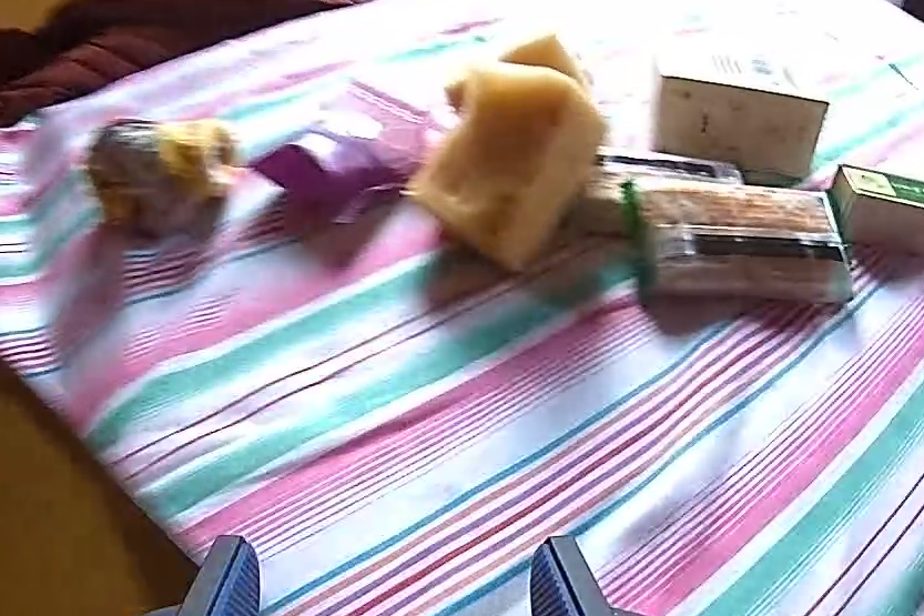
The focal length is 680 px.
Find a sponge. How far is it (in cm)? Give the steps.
Pixel: (504, 177)
Edge pixels: (454, 128), (577, 192)
Apparent span = sqrt((577 - 454)^2 + (192 - 128)^2) = 139 px
True span ≈ 5.7 cm
Depth = focal length * true span / apparent span = 680 * 5.7 / 139 = 27.9 cm
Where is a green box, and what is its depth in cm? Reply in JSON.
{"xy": [897, 212], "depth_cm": 26.6}
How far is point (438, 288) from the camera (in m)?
0.28
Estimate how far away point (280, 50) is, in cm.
43.3
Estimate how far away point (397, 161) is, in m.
0.32
